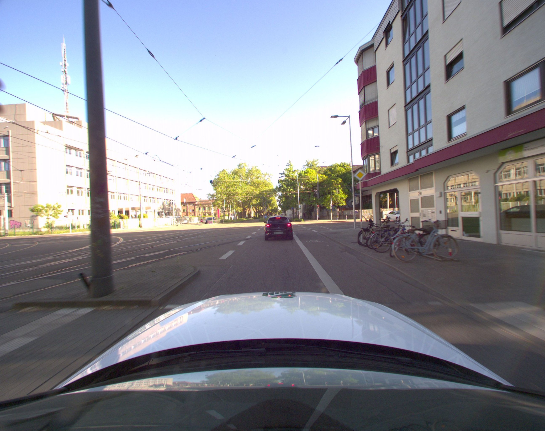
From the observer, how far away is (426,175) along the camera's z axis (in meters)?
11.0

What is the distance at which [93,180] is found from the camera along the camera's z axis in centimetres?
375

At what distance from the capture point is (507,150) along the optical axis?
694 cm

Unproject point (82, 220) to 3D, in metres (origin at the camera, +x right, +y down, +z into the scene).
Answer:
(-39.53, 1.21, 41.69)

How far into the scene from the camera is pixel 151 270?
546 centimetres

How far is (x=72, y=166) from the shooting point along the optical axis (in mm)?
47251

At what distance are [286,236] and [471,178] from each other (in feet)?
31.8

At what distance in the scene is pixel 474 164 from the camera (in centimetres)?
830

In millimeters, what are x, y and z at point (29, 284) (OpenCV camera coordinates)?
(-6160, 1715, 5081)

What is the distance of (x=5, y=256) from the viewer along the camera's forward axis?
1043 centimetres

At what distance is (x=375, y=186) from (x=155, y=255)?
52.6ft

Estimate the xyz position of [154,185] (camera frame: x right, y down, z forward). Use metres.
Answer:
(-46.51, -10.70, 77.60)

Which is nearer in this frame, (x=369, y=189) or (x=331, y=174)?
(x=369, y=189)

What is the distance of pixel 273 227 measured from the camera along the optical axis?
37.4 ft

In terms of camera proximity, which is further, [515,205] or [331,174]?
[331,174]

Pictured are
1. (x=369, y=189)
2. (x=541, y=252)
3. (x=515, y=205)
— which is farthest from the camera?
(x=369, y=189)

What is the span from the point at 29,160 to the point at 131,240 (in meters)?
45.9

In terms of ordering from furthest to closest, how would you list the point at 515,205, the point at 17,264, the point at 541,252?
1. the point at 515,205
2. the point at 17,264
3. the point at 541,252

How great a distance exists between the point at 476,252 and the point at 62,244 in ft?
80.4

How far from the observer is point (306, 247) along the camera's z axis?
918 centimetres

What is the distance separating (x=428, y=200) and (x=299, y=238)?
7.27 m

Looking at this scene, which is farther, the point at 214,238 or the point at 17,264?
the point at 214,238

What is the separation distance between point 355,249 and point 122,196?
74079 millimetres
